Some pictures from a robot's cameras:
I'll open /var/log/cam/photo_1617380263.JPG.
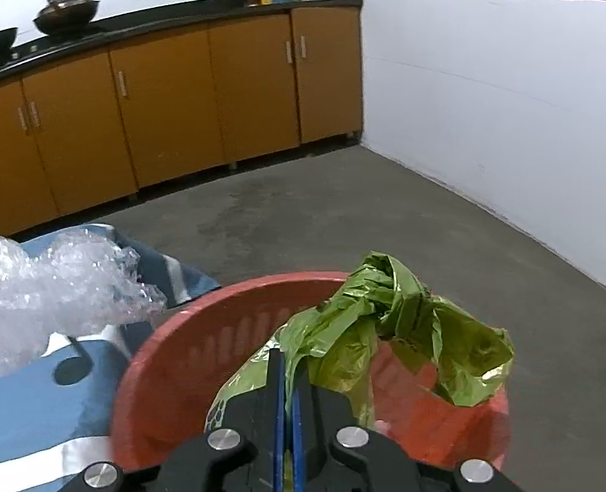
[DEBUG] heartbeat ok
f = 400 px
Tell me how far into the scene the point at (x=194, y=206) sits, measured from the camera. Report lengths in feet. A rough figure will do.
5 ft
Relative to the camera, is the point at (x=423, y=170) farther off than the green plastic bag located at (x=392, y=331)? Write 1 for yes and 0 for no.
1
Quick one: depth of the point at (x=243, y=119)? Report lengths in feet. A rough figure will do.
6 ft
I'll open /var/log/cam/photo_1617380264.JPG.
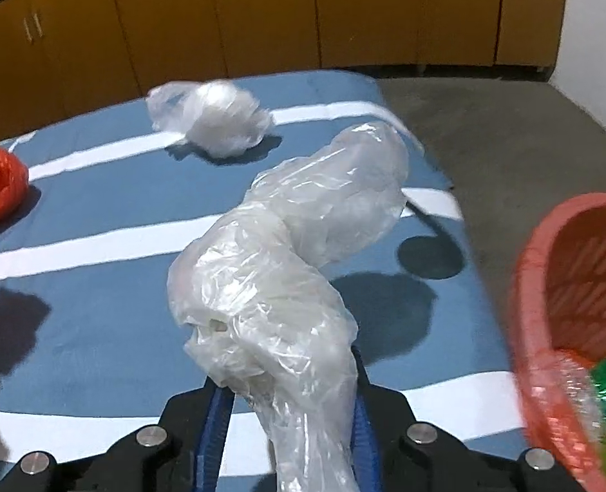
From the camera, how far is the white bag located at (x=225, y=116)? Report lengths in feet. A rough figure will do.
1 ft
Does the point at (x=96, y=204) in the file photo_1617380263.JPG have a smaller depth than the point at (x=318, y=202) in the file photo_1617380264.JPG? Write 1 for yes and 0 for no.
0
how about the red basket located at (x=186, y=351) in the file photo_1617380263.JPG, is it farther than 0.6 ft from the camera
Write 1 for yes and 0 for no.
1
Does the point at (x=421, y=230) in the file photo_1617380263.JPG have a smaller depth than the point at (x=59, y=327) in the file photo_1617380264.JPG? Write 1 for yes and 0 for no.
0
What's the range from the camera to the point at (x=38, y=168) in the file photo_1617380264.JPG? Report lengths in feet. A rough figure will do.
1 ft
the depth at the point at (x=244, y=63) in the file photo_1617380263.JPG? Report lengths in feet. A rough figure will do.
5 ft
